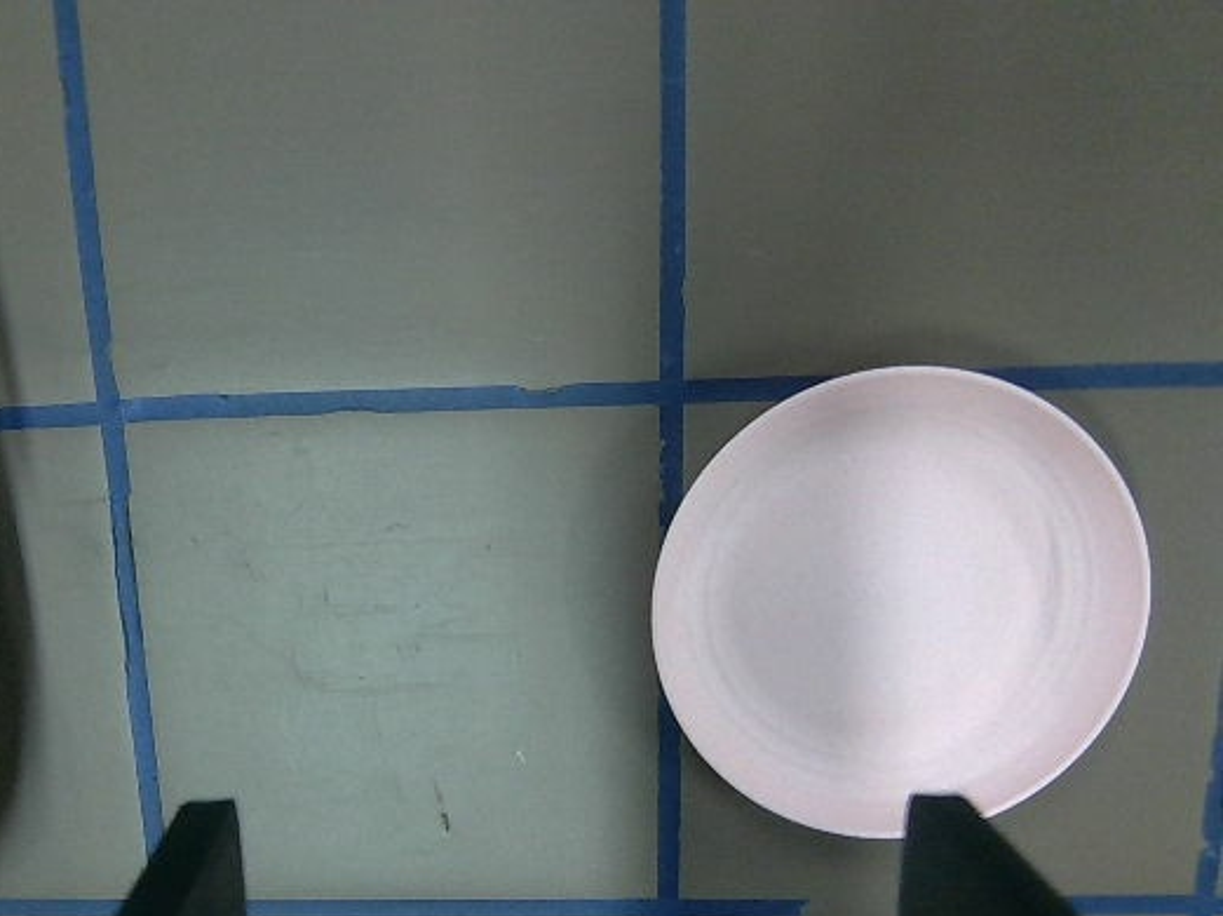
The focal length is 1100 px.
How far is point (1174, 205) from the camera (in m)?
0.429
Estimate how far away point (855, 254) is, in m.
0.440
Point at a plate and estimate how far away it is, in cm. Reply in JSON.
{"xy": [902, 581], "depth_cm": 46.5}
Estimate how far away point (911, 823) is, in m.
0.142
